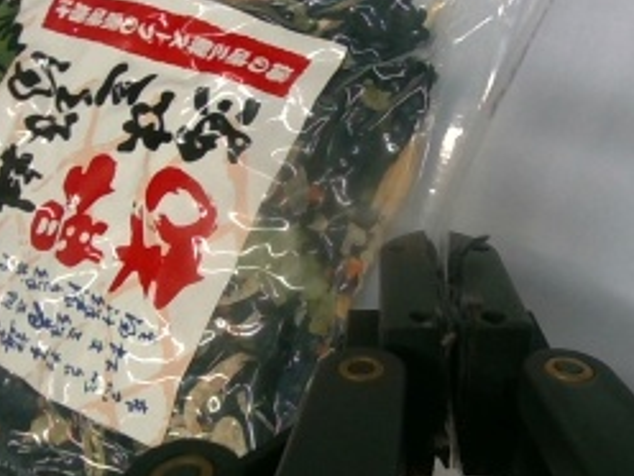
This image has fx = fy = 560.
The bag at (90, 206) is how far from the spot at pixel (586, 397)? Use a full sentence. The estimated distance from the bag at (90, 206) to the spot at pixel (586, 397) is 14.1 centimetres.
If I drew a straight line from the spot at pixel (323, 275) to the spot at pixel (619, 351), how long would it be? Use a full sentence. A straight line from the spot at pixel (323, 275) to the spot at pixel (619, 351) would be 7.7 centimetres long.
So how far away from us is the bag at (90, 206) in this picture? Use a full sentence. The z-distance from the camera to the bag at (90, 206) is 16.3 centimetres.
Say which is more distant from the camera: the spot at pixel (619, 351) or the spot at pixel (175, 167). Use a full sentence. Of the spot at pixel (619, 351) and the spot at pixel (175, 167), the one with the larger depth is the spot at pixel (175, 167).
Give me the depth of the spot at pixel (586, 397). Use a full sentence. The spot at pixel (586, 397) sits 6.2 centimetres from the camera.
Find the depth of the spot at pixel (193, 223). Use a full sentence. From where the picture was taken, the spot at pixel (193, 223) is about 15.4 centimetres away.
